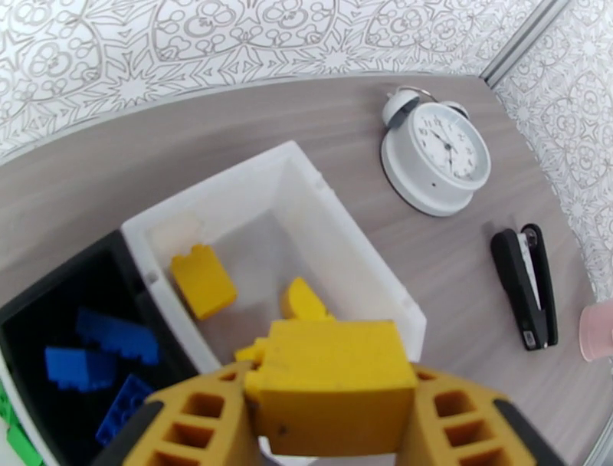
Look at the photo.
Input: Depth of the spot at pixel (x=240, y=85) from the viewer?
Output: 33.6 cm or so.
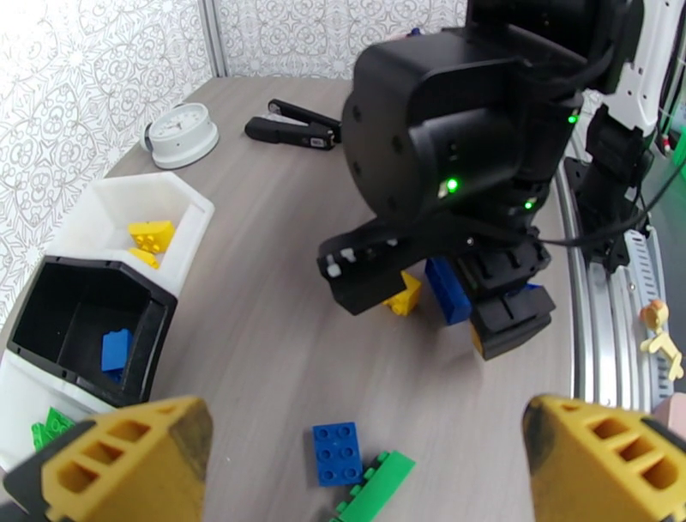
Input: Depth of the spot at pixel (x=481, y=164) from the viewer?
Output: 12.4 cm or so.
